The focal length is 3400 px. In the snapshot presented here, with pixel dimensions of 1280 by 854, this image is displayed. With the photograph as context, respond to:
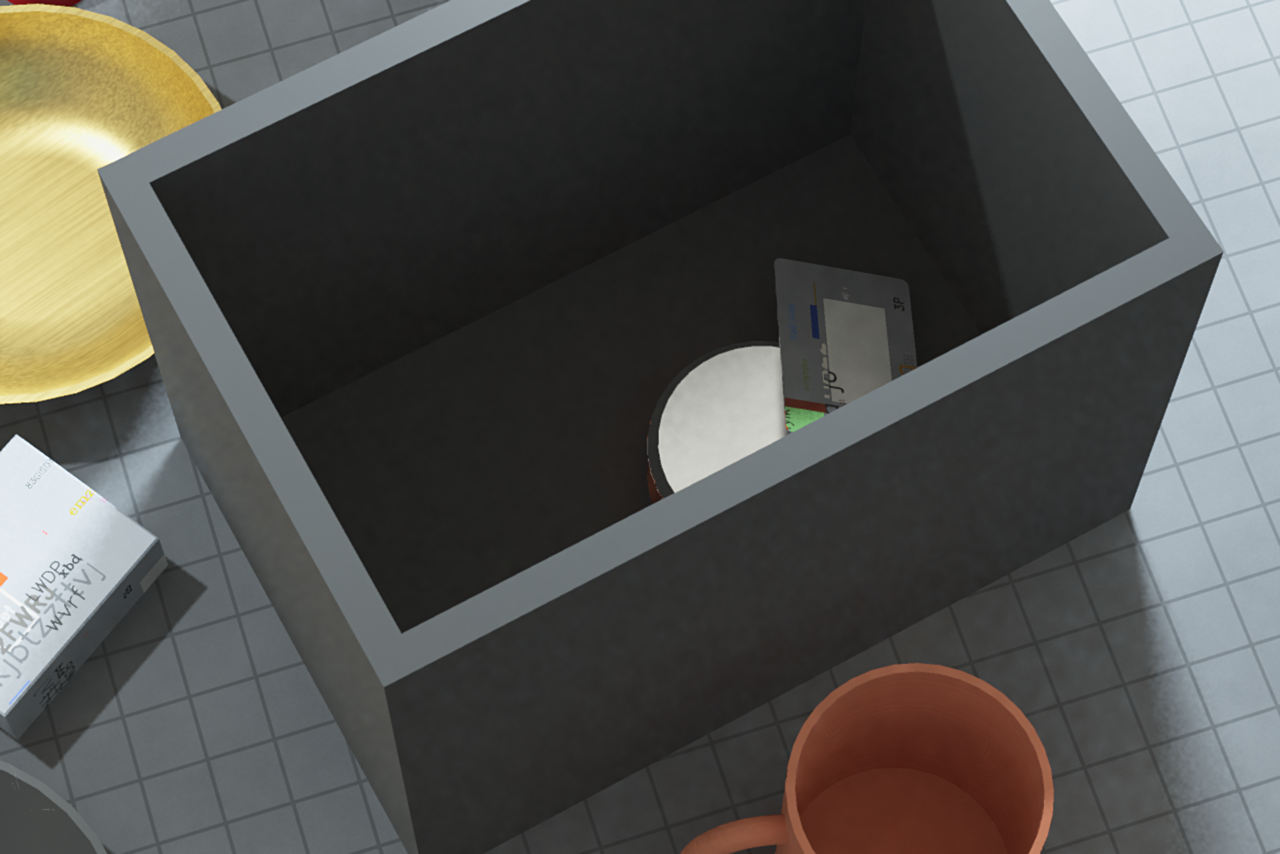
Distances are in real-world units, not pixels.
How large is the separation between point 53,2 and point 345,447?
0.23m

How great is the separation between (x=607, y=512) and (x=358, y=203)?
0.565 feet

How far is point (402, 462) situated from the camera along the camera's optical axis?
1.28 m

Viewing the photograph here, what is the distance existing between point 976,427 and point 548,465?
0.764ft

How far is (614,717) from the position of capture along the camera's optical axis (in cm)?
116.7

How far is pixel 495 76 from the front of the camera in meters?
1.15

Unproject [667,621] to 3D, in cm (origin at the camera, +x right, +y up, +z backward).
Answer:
(0.9, -6.3, -110.7)

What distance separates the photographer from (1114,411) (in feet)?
3.82

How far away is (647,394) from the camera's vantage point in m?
1.29

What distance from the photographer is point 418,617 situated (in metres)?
1.26

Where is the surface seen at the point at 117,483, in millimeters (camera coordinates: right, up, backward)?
(-197, -21, -1283)

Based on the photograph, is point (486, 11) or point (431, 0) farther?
point (431, 0)

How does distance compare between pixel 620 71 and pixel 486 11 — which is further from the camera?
pixel 620 71

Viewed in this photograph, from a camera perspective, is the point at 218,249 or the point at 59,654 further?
the point at 59,654

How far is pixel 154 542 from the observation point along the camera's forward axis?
4.082 feet

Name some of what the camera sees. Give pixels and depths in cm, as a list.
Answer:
- box [59,578]: 123.8 cm

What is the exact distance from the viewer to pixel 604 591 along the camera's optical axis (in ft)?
3.44

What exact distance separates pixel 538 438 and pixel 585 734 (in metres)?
0.16
